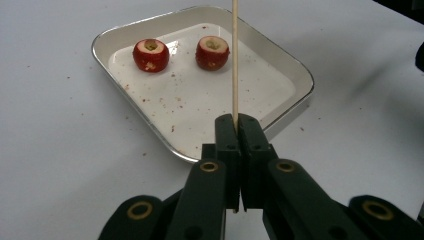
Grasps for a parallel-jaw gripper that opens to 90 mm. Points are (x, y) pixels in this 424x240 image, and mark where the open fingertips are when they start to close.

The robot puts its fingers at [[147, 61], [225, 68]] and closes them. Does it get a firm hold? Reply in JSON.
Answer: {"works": false, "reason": "blocked"}

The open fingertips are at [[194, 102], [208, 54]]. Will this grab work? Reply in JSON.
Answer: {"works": false, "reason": "finger_hits_object"}

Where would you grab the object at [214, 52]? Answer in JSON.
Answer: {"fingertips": [[184, 54], [237, 66]]}

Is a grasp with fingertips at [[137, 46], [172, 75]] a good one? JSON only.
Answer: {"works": true}

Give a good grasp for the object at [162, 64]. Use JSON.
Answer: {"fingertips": [[120, 61], [181, 61]]}

